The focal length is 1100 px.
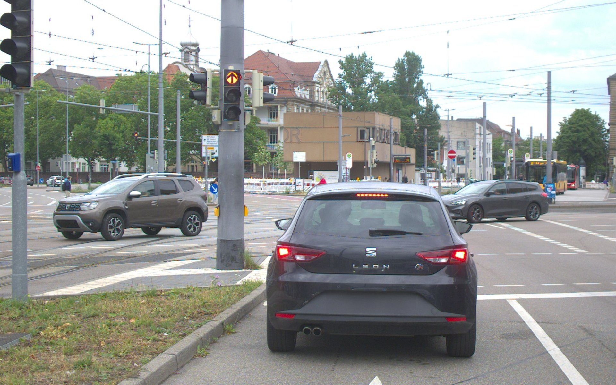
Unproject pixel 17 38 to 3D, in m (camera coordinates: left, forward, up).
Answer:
(3.02, 11.50, 1.57)

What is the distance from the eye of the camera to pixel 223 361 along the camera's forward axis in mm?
8851

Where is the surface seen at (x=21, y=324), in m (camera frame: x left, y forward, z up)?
(2.67, 10.30, -1.26)

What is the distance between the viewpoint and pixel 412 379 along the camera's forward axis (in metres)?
8.20

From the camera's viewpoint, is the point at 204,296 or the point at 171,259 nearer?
the point at 204,296

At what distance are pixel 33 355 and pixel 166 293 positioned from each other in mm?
4383

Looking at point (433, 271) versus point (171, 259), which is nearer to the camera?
point (433, 271)

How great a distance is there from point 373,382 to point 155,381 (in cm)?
165

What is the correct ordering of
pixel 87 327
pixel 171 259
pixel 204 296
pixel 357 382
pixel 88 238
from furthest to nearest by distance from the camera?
pixel 88 238 > pixel 171 259 > pixel 204 296 > pixel 87 327 > pixel 357 382

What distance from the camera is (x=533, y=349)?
9744 millimetres

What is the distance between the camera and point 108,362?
8155 millimetres

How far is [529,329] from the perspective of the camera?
10.9 metres

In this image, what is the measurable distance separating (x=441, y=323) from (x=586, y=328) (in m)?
3.31

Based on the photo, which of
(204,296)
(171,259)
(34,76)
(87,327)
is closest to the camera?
(87,327)

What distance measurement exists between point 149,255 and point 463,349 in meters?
13.4

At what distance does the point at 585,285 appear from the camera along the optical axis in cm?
1611

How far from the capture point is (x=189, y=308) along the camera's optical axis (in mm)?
11424

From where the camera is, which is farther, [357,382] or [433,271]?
[433,271]

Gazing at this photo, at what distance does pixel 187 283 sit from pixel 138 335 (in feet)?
18.9

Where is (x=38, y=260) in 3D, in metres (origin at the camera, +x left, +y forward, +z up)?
(4.90, 20.17, -1.32)

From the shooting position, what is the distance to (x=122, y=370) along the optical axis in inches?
309

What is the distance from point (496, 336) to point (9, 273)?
376 inches

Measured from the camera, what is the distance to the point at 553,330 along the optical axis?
1099 cm
